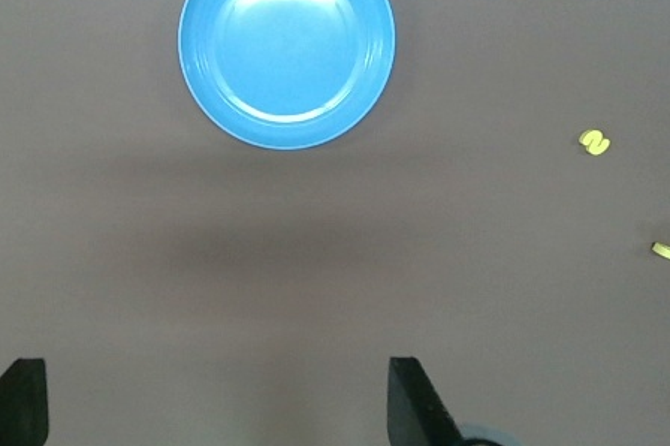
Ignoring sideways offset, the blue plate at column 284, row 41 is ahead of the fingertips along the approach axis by 394 millimetres.
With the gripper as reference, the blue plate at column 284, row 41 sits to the right.
